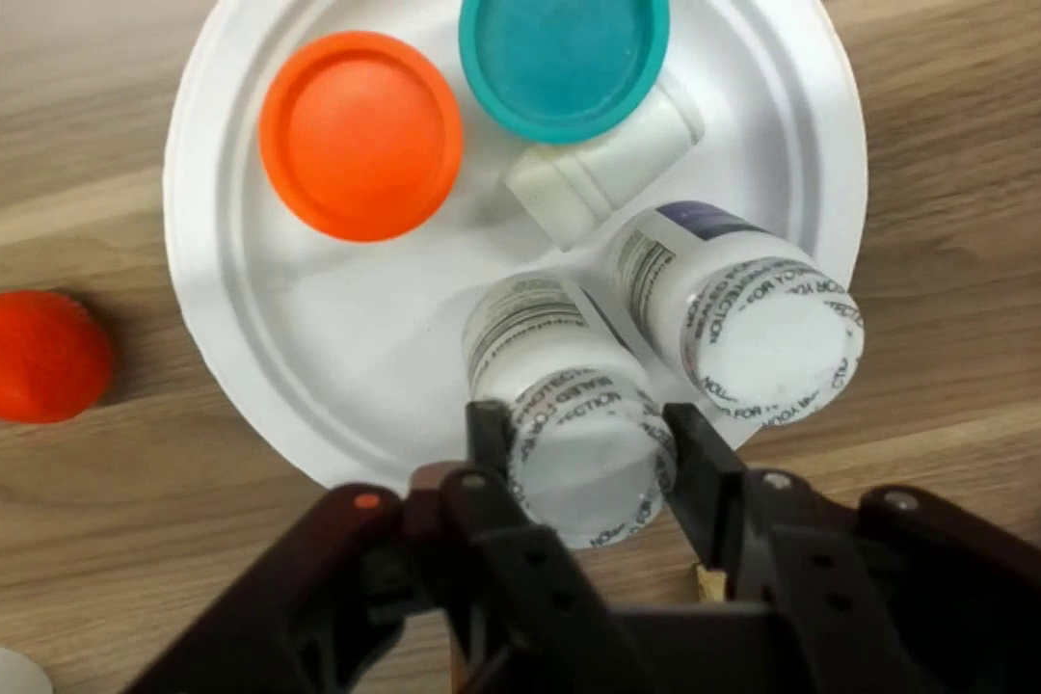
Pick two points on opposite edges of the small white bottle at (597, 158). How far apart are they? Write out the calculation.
Actual size ≈ 5.4 cm
Opposite edges: (531, 215), (681, 88)
Size in the image = √((681 − 531)² + (215 − 88)²) = 197 px
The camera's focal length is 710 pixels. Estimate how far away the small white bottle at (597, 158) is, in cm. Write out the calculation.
Distance from the camera = focal length × actual size / size in the image = 710 × 5.4 / 197 = 19.5 cm
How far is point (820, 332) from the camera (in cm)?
16.4
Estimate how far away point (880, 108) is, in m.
0.228
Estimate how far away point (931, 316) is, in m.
0.255
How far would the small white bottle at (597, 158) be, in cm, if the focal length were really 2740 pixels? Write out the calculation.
Distance from the camera = focal length × actual size / size in the image = 2740 × 5.4 / 197 = 75.1 cm
